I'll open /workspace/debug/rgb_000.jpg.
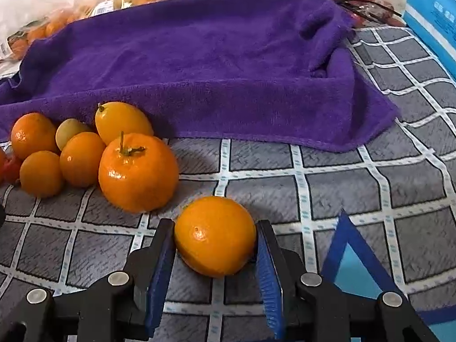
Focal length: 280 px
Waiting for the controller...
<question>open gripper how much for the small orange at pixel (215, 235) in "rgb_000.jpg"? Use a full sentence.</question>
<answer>For the small orange at pixel (215, 235) in "rgb_000.jpg", the width is 32 millimetres.</answer>
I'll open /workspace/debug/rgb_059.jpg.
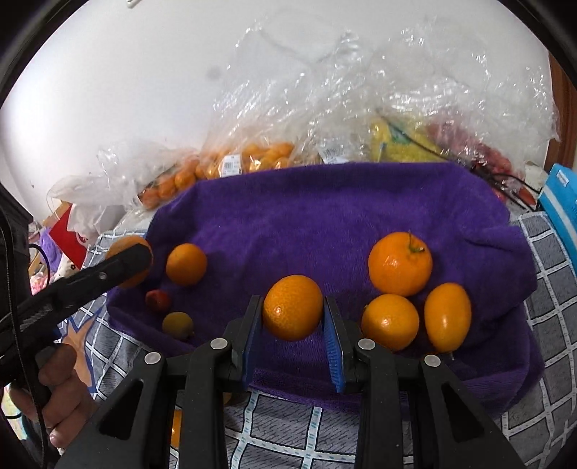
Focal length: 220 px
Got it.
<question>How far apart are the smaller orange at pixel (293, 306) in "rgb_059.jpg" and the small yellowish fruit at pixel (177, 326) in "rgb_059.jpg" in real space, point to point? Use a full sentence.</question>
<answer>The vector from the smaller orange at pixel (293, 306) in "rgb_059.jpg" to the small yellowish fruit at pixel (177, 326) in "rgb_059.jpg" has a length of 102 millimetres.</answer>
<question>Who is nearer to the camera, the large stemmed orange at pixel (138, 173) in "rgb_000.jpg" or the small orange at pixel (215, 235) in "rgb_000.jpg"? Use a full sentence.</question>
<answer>The nearer to the camera, of the large stemmed orange at pixel (138, 173) in "rgb_000.jpg" and the small orange at pixel (215, 235) in "rgb_000.jpg", is the small orange.</answer>
